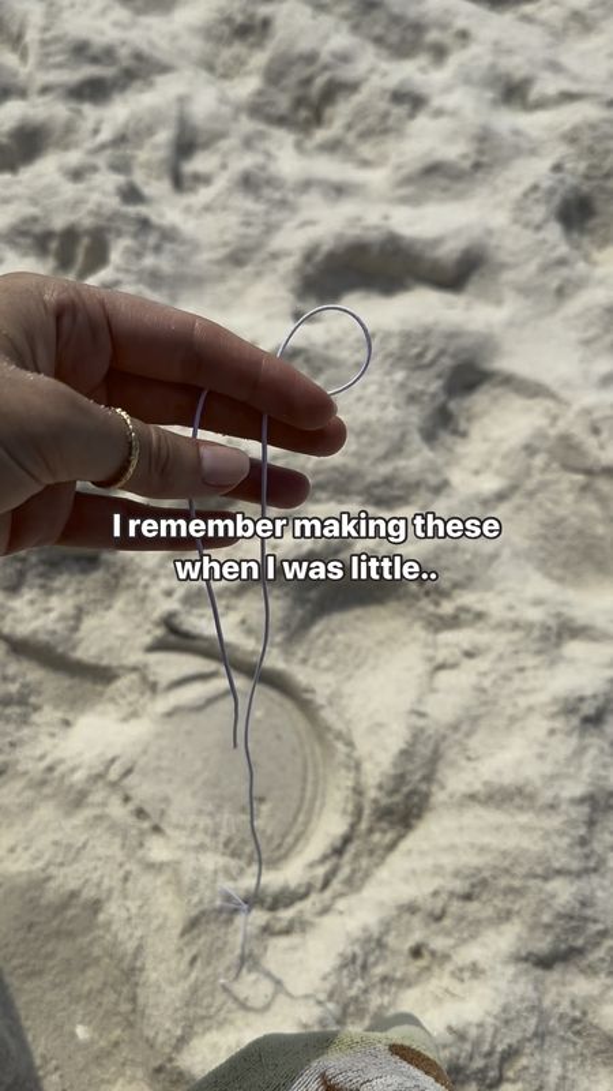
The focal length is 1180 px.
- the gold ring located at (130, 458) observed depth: 307 millimetres
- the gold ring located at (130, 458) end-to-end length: 19 millimetres
